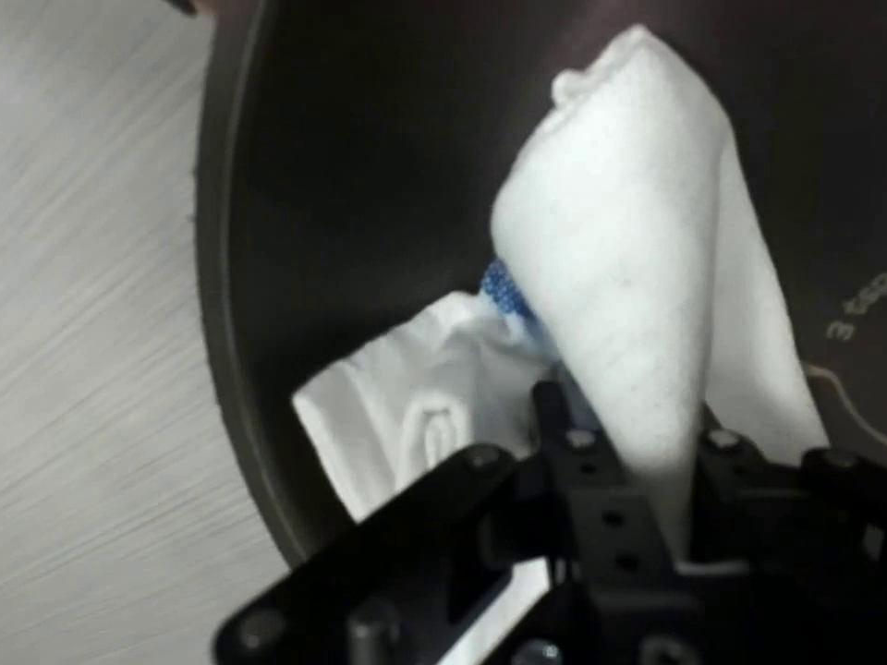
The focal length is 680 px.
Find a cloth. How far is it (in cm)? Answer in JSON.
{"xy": [633, 255], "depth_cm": 13.3}
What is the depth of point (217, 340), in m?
0.146
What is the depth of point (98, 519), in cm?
26.7
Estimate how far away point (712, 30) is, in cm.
13.2
